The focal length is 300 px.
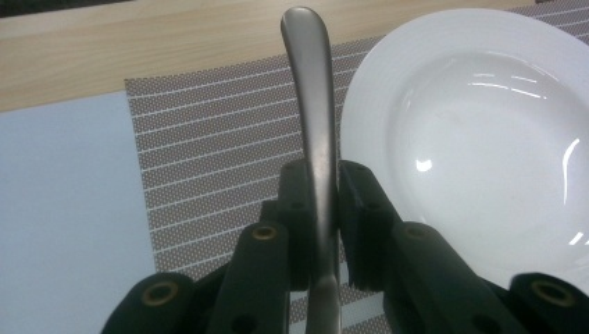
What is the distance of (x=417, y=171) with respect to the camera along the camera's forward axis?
195 mm

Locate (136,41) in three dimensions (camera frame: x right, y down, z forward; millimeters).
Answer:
(-126, -100, 238)

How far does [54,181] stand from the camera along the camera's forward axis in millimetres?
179

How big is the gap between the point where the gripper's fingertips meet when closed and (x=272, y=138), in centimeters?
9.4

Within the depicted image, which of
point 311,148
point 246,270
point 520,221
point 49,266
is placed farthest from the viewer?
point 520,221

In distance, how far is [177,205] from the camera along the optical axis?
18.2 centimetres

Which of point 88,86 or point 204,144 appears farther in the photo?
point 88,86

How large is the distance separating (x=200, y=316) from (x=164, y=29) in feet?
0.81

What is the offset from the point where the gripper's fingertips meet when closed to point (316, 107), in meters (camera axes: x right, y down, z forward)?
(-0.003, -0.026, -0.017)

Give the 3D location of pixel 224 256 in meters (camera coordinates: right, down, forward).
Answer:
(-0.041, 0.052, 0.176)

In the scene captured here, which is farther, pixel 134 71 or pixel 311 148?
pixel 134 71

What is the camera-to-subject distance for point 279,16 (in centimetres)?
25.6

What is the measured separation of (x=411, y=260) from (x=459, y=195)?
156mm

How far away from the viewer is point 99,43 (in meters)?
0.23

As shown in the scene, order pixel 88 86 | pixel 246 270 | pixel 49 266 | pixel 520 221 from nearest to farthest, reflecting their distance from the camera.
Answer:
pixel 246 270 → pixel 49 266 → pixel 520 221 → pixel 88 86

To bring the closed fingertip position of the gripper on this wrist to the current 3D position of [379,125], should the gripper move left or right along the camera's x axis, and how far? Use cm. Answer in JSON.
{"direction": "right", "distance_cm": 4.1}

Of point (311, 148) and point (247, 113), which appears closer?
point (311, 148)

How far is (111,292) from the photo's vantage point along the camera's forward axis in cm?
16.5

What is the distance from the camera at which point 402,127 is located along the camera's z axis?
0.19m

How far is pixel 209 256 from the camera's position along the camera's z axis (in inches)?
6.89

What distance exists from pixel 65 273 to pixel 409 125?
0.730 feet

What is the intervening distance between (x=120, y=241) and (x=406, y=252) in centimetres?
16.7

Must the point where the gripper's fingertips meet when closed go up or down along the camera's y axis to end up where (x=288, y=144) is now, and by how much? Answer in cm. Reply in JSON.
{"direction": "up", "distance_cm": 2.3}

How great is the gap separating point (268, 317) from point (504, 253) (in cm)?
19.0

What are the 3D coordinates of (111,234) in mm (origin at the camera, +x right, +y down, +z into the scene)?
(-106, 39, 174)

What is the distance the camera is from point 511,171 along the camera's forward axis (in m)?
0.20

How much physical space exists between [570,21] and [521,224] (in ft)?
0.63
